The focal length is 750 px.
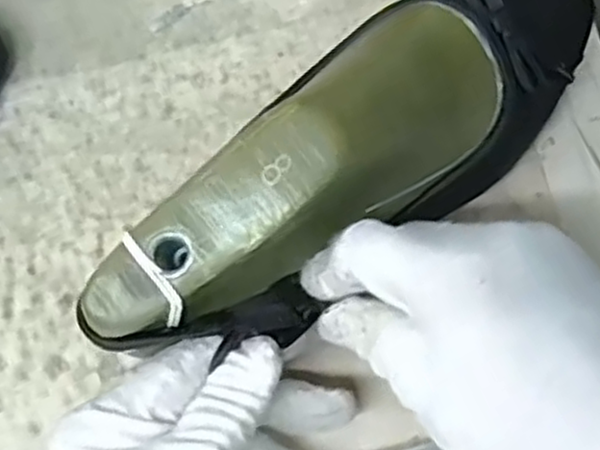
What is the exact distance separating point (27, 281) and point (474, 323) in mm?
230

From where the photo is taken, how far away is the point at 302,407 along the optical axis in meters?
0.299

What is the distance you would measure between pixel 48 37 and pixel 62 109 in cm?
4.4

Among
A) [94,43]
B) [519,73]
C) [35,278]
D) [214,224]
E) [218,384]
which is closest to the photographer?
[214,224]

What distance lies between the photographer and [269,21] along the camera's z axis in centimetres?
39.0

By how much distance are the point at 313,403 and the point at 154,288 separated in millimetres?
86

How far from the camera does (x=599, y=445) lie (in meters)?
0.202

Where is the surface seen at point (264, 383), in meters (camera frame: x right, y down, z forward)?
(-0.012, 0.056, 0.274)

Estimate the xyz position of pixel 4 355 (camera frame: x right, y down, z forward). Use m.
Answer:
(-0.128, 0.057, 0.355)

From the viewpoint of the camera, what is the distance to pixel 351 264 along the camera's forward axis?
24.3 cm

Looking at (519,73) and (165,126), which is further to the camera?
(165,126)

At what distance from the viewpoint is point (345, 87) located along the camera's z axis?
0.820ft

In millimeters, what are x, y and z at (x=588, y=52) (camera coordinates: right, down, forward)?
(143, -86, 351)

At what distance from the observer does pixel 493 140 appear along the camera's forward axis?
31.2cm

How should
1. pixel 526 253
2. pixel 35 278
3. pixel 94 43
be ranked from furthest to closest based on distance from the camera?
pixel 94 43, pixel 35 278, pixel 526 253

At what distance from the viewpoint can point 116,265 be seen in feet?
0.825

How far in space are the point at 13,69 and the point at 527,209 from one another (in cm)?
26.9

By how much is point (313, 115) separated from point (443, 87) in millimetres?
67

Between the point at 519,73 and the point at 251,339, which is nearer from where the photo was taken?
the point at 251,339

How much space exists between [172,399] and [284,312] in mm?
49

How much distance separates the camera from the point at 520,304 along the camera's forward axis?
0.211 m

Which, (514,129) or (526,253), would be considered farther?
(514,129)

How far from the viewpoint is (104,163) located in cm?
37.8
